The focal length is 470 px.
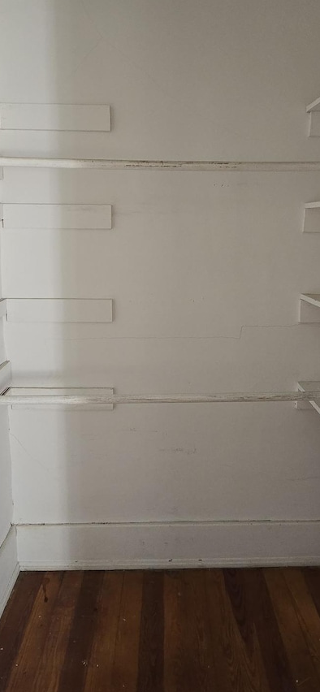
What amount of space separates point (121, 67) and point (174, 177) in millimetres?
426

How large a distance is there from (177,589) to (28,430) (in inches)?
32.8

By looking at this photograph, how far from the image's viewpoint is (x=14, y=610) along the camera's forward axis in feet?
6.12

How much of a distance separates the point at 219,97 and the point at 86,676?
77.2 inches

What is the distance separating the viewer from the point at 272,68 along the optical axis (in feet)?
5.20

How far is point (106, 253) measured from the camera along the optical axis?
1735mm

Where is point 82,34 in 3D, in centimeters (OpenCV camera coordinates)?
(-27, -109, 154)

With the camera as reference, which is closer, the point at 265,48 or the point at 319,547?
the point at 265,48

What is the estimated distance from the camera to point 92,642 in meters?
1.73

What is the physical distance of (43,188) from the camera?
5.50ft

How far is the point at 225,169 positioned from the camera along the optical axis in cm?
153

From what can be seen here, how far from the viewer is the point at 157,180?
167 centimetres

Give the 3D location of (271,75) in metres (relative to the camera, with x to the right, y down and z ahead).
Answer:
(0.40, -0.97, 1.59)

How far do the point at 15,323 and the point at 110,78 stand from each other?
959mm

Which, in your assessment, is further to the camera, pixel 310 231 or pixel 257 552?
pixel 257 552

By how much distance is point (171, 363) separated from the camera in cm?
185

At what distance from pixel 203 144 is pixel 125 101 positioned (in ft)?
1.05

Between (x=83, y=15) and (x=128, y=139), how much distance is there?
44 centimetres

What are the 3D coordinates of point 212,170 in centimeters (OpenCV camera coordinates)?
(19, -63, 163)

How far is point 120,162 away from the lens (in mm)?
1467
